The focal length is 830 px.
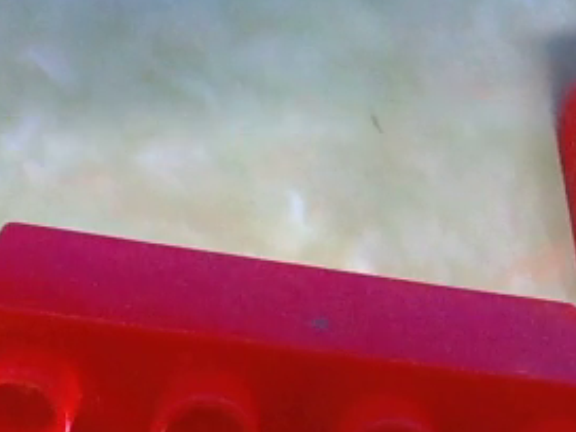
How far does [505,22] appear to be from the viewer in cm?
20.8

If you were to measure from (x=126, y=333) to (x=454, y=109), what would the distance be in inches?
5.94

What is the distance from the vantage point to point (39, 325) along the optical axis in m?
0.071

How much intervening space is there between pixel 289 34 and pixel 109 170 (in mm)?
54

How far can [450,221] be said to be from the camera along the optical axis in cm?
20.8

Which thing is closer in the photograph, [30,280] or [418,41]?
[30,280]

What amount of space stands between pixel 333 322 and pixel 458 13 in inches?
5.78

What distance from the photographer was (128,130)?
0.193 meters

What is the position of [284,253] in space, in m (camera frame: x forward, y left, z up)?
(0.202, 0.001, -0.008)

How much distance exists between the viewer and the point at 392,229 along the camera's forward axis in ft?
0.676

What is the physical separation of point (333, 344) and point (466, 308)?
0.018 m

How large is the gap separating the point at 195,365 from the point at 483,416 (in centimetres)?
2.5

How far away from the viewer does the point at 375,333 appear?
0.076 meters

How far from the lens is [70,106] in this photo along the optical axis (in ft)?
0.626

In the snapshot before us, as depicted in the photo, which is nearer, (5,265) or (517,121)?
(5,265)

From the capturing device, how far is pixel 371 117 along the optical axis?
8.01 inches

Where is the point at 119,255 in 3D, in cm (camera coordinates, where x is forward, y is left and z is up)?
(8.3, 1.7, -0.4)

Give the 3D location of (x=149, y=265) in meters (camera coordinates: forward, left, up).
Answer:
(0.081, 0.013, -0.005)

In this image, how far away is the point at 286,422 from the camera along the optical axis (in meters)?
0.074

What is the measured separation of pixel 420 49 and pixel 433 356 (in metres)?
0.142

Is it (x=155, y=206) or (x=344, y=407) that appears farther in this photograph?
(x=155, y=206)
